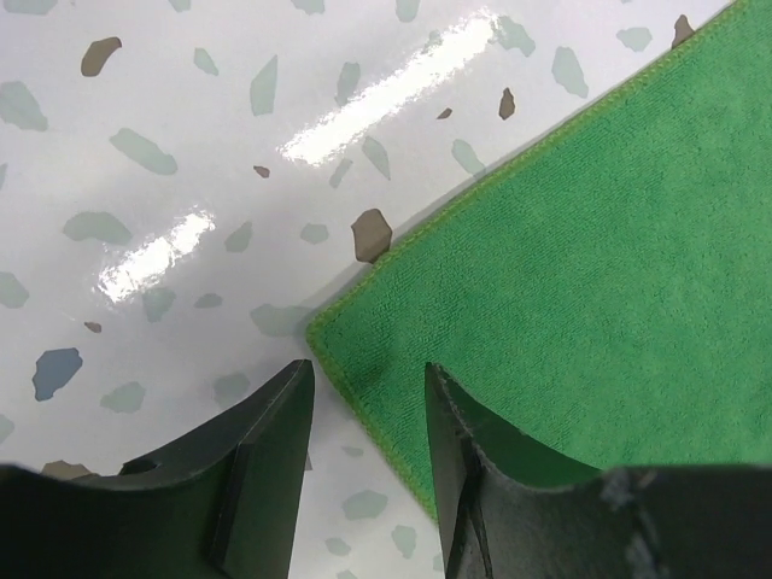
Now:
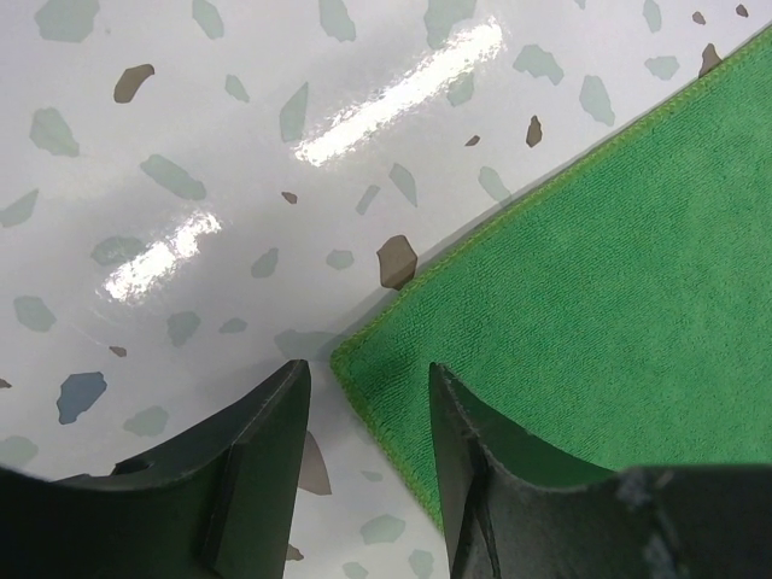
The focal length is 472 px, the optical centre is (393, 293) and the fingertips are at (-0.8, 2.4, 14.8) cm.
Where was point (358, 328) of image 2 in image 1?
[333, 301]
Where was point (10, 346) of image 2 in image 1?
out of view
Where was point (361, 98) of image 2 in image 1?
[331, 71]
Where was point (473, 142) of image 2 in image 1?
[445, 115]
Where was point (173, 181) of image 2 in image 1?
[143, 155]
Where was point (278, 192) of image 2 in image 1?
[249, 166]
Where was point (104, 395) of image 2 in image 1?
[80, 371]
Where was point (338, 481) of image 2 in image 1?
[318, 457]
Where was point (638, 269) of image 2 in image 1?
[615, 242]
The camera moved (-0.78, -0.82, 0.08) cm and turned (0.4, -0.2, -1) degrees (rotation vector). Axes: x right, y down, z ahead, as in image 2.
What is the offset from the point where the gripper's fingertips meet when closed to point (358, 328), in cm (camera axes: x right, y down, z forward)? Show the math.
In image 1: (333, 301)
Lens distortion: small
With the camera's turn undone = (333, 301) rotated by (-0.4, 0.2, 1) degrees = (335, 303)
Disparity in y = 303 - 328 = -25 px
Pixels from centre = 303 - 293 = 10 px
Depth = (focal length * move down - pixels from centre * move ahead) / disparity = (472 * (-0.82) - 10 * 0.08) / (-25) = (-387.04 - 0.8) / (-25) = -387.84 / (-25) = 15.5 cm
Right of the camera = (x - centre x) * depth / focal length = (358 - 393) * 15.5 / 472 = -1.1 cm
Down from the camera = (y - centre y) * depth / focal length = (328 - 293) * 15.5 / 472 = 1.1 cm
Offset = (right, down, depth) - fingertips = (-1.1, 1.1, 15.5) - (-0.8, 2.4, 14.8) = (-0.3, -1.3, 0.7) cm
Between the fingers? maybe
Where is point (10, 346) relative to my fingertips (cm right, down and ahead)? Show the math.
In image 1: out of view, so can't triangulate
Estimated depth ~ 13.9 cm
Right of the camera ~ -11.5 cm
Down from the camera ~ 1.6 cm
Offset = (right, down, depth) - fingertips = (-11.5, 1.6, 13.9) - (-0.8, 2.4, 14.8) = (-10.7, -0.8, -0.9) cm
Between the fingers? no
